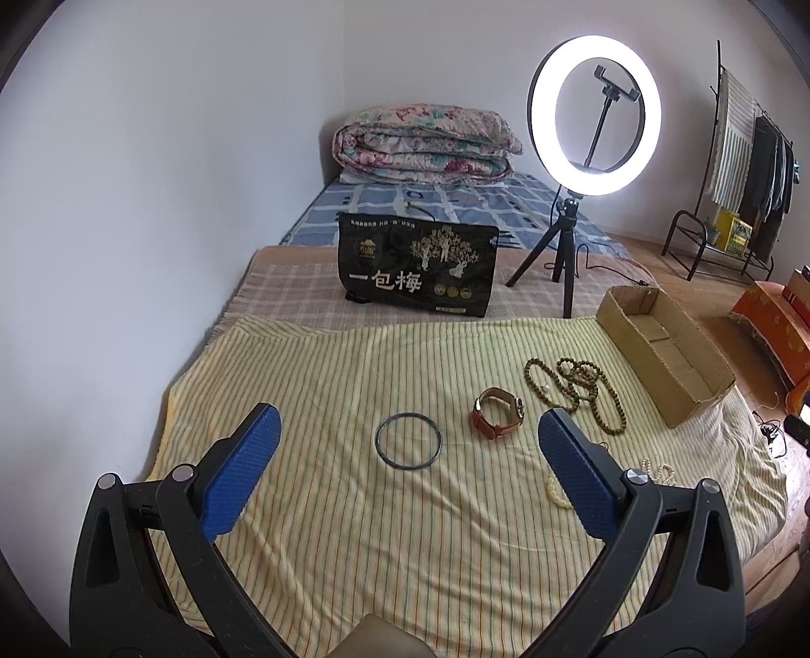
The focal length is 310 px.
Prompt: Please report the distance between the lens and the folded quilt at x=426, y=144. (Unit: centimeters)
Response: 105.5 cm

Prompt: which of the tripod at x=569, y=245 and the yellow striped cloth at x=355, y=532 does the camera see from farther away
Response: The tripod

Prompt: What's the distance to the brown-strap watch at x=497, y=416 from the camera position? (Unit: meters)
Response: 0.340 m

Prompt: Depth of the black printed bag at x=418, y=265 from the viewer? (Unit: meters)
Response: 0.459 m

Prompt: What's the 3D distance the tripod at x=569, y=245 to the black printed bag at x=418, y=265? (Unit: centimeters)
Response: 25.3 cm

